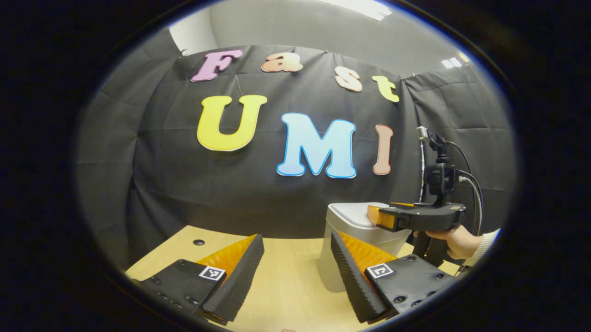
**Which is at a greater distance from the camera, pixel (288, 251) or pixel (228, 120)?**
Pixel (228, 120)

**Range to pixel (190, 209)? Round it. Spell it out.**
Fifty-seven centimetres

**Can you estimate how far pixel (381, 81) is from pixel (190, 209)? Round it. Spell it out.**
One hundred sixty centimetres

